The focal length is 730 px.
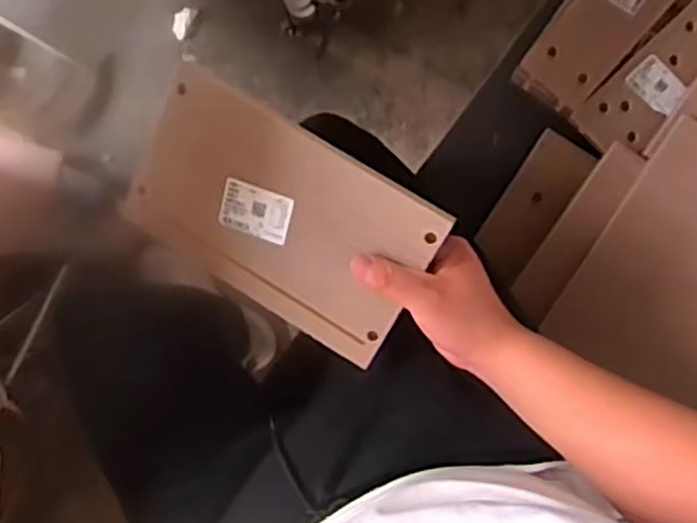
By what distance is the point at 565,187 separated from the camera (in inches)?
32.35

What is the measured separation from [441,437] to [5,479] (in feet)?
3.34

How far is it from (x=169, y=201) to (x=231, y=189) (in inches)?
2.28

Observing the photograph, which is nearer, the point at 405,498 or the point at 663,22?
the point at 405,498

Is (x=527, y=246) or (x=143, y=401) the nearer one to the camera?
(x=143, y=401)

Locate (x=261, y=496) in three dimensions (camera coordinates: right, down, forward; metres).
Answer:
(-0.076, 0.205, 0.635)

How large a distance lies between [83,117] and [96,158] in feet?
0.24

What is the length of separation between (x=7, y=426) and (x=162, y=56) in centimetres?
71.1

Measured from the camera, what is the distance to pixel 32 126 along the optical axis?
128.2 centimetres

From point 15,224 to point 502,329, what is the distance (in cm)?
104.9

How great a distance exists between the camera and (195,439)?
639 mm

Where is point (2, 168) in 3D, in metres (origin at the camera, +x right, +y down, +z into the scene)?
(-0.616, -0.166, 1.283)

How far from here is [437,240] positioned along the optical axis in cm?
55.5

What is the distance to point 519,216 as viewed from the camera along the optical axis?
83.4cm

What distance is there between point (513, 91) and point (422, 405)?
0.41m

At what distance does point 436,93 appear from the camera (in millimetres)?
1292

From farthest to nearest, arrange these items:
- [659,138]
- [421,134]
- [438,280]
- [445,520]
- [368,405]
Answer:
[421,134] → [659,138] → [368,405] → [438,280] → [445,520]

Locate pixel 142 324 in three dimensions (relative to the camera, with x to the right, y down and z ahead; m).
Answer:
(-0.181, 0.056, 0.636)

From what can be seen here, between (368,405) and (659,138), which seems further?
(659,138)

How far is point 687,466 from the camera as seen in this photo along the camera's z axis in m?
0.50

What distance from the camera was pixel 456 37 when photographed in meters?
1.29

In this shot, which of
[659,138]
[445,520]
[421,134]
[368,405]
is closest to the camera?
[445,520]

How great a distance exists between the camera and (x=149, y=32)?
1.24m
